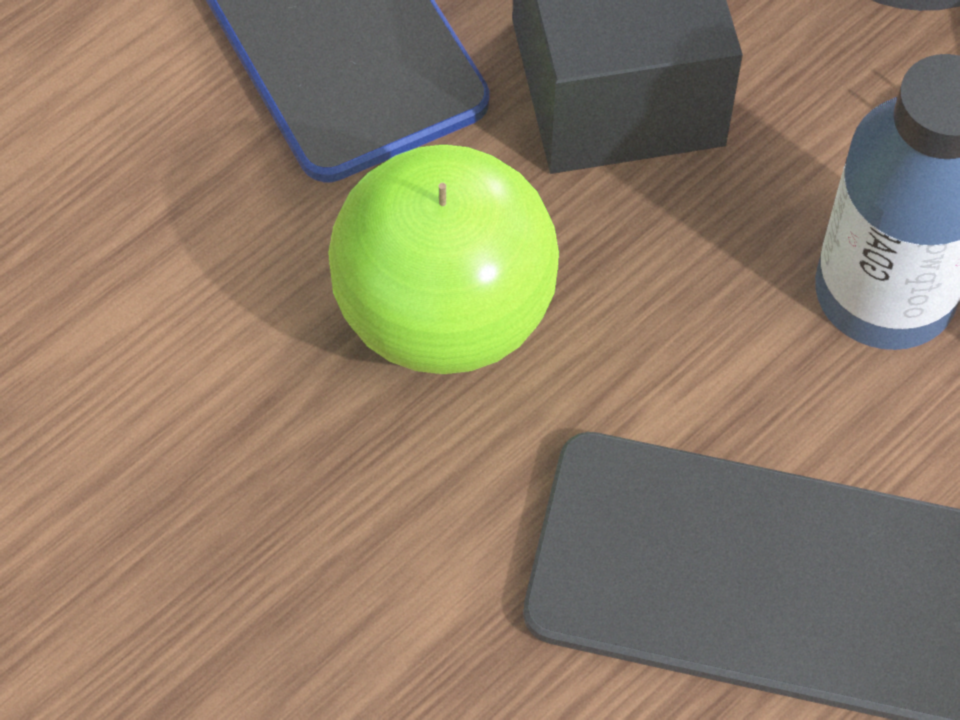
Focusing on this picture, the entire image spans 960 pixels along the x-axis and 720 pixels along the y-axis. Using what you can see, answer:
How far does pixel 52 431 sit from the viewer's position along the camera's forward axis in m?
0.751

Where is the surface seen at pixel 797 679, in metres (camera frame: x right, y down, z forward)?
(0.100, 0.100, 0.702)

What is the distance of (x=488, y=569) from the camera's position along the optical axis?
2.390 feet

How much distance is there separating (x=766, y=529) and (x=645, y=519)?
1.55 inches

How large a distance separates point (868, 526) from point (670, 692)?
8.5cm

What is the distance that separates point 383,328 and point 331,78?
131 mm

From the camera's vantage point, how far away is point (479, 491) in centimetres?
74.2

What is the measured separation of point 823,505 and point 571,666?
0.324 feet

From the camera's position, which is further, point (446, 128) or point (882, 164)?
point (446, 128)

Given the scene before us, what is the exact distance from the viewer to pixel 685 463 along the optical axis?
73.8 centimetres

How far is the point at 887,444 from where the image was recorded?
0.751 meters

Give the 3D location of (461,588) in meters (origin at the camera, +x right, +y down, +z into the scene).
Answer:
(-0.006, 0.074, 0.725)

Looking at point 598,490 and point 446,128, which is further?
point 446,128

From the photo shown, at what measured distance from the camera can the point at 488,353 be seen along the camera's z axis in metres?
0.728

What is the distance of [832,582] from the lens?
0.718 m

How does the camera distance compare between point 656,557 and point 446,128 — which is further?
point 446,128

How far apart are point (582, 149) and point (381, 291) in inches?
4.54

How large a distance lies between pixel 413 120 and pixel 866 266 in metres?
0.175

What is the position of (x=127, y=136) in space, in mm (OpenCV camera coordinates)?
(-127, -81, 808)

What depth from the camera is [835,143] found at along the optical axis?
2.652ft

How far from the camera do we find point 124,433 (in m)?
0.751
